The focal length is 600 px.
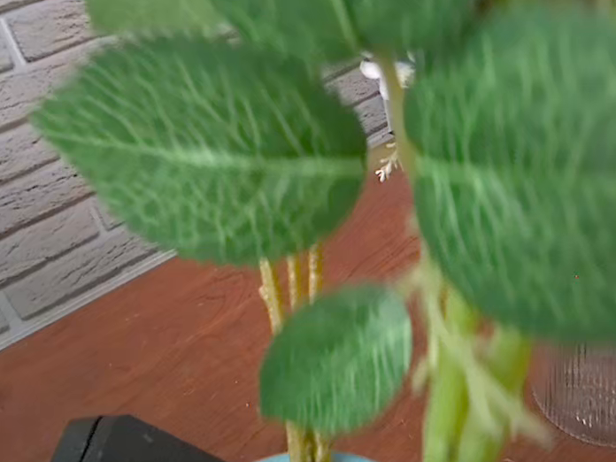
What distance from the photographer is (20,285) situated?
64.5 cm

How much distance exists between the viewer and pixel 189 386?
0.473m

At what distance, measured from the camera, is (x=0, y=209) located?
23.94 inches

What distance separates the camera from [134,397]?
1.570 ft

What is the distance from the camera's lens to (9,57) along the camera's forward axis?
0.564m

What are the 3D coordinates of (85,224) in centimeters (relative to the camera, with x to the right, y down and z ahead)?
(-23.4, -0.8, 65.6)

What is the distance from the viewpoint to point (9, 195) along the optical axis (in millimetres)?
608

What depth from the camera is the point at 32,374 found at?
538mm

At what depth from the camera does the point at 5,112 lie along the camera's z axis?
0.579 meters

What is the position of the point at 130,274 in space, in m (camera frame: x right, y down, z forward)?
(-0.199, 0.045, 0.701)

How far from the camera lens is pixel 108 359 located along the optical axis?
1.716ft
